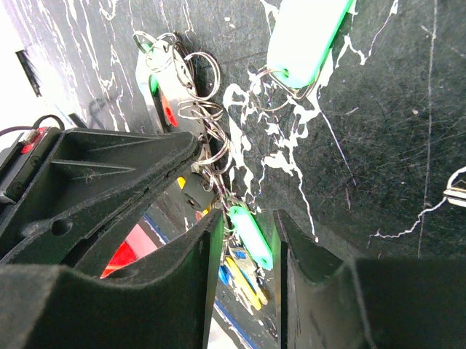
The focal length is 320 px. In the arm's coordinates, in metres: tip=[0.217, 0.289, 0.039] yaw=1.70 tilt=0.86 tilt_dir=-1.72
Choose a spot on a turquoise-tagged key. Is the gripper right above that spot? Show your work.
Turquoise-tagged key: pixel (309, 19)
Spot straight below the gripper: (281, 192)
Offset right in the picture ≈ 0.014 m
Offset up in the picture ≈ 0.084 m
Picture right, in the arm's axes = (cos(yaw), sin(yaw)) = (cos(1.70), sin(1.70)) = (-0.129, 0.992)
Picture up, in the arm's axes = (-sin(yaw), cos(yaw)) = (-0.992, -0.129)
Move = offset right · picture right + offset up · picture up = 0.014 · (-0.129, 0.992) + 0.084 · (-0.992, -0.129) = (-0.085, 0.003) m
New position = tip + move = (0.217, 0.289) + (-0.085, 0.003) = (0.132, 0.292) m
Distance to move = √((-0.085)² + 0.003²) = 0.085 m
Lined up (within 0.02 m)? 0.085 ≥ 0.02, so no
